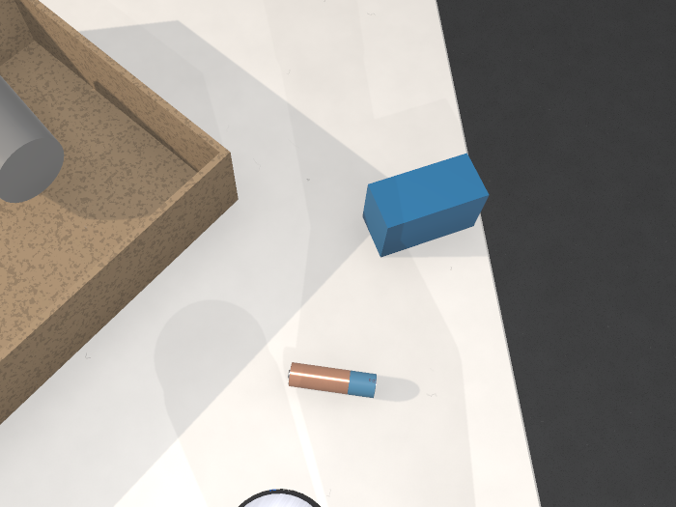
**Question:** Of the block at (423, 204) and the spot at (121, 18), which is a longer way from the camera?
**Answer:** The spot at (121, 18)

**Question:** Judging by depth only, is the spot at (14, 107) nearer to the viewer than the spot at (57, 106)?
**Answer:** Yes

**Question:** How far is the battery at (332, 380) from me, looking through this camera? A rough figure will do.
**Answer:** ~53 cm

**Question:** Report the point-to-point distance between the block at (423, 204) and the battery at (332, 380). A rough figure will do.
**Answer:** ~15 cm

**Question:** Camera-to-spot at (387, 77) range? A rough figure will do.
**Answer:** ~67 cm

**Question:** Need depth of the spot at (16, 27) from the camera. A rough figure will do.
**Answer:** ~64 cm

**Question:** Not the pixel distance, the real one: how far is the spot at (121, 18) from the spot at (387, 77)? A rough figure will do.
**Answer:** ~26 cm

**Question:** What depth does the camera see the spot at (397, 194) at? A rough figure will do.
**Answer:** ~56 cm

